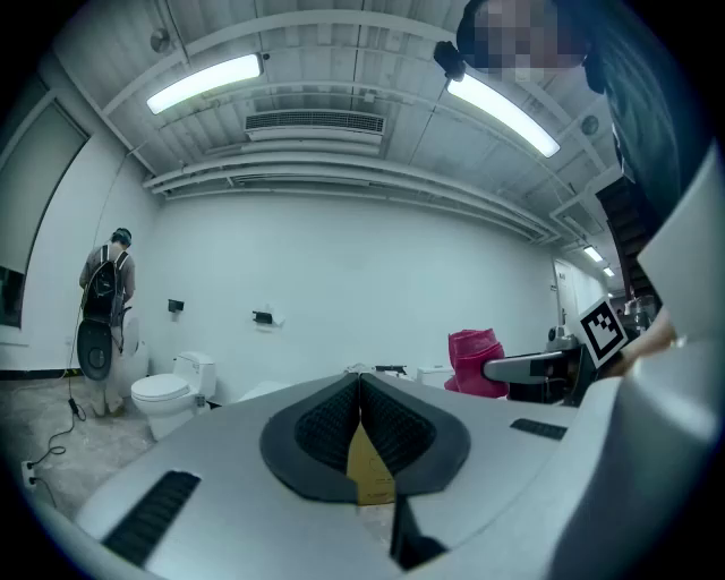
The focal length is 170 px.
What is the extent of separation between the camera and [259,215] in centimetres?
162.5

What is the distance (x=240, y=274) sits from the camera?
58.43 inches

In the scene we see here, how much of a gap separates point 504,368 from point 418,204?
1974mm

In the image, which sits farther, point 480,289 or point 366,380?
point 480,289

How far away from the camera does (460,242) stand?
1.84 metres

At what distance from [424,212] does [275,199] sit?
1715mm

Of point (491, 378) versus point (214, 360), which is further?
point (214, 360)

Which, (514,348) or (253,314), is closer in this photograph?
(253,314)

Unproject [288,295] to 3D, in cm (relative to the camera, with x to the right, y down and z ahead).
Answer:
(-64.6, 4.8, 150.3)

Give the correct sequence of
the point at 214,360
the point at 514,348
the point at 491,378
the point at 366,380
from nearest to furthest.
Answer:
the point at 366,380
the point at 491,378
the point at 214,360
the point at 514,348

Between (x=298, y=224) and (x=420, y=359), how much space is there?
5.955 ft

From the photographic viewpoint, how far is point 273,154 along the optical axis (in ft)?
4.07

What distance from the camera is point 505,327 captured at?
1707mm

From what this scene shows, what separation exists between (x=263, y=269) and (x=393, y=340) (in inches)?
55.55

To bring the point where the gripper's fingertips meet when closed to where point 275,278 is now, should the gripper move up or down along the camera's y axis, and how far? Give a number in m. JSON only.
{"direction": "up", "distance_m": 0.165}

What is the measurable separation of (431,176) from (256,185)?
189.4 centimetres

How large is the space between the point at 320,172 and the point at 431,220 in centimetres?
132.7

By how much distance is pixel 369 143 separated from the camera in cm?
126.3

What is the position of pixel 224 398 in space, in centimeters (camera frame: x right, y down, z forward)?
(-128.8, 104.5, 123.2)

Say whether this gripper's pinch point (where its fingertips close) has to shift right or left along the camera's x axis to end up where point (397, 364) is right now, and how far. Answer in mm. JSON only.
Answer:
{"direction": "right", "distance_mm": 346}

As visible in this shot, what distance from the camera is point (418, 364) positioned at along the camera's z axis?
1514mm

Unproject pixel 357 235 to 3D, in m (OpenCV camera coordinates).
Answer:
(-0.014, -0.559, 1.694)

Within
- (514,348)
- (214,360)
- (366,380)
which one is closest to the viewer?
(366,380)

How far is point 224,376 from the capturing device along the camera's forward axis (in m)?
1.28

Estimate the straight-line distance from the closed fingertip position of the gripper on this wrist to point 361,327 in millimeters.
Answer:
1441

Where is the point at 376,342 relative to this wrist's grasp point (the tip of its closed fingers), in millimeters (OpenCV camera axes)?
(154, 427, 1401)

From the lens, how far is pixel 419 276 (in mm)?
1685
